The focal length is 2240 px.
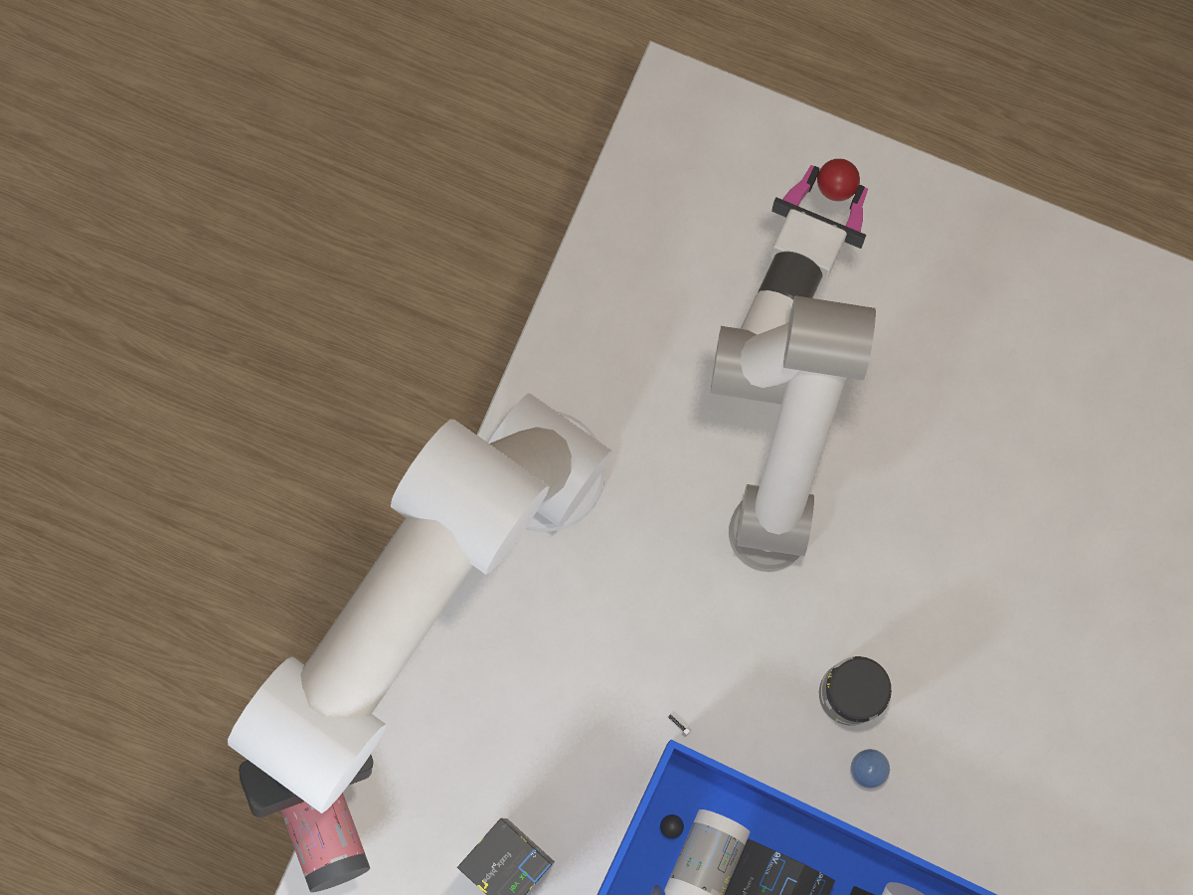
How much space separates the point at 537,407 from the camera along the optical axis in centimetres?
240.6

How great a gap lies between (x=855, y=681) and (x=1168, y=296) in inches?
23.32

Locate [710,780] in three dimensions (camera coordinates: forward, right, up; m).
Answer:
(2.462, 0.125, -0.366)

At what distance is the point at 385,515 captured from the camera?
3.32 meters

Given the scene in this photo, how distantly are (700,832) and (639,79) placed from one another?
873 mm

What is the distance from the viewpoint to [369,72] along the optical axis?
343.2cm

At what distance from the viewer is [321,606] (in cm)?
329.5

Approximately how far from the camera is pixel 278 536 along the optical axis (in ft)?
10.87

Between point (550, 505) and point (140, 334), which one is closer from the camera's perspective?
point (550, 505)

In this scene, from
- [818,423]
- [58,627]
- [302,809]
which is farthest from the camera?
[58,627]

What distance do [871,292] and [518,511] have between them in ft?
2.25

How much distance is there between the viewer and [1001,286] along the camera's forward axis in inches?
100.76

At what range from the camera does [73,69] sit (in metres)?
3.43

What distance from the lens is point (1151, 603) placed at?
2499mm

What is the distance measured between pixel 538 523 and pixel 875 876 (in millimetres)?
533

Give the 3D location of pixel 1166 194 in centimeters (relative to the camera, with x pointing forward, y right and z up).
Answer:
(340.3, 86.6, 38.4)

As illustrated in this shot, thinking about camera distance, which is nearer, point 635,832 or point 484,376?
point 635,832
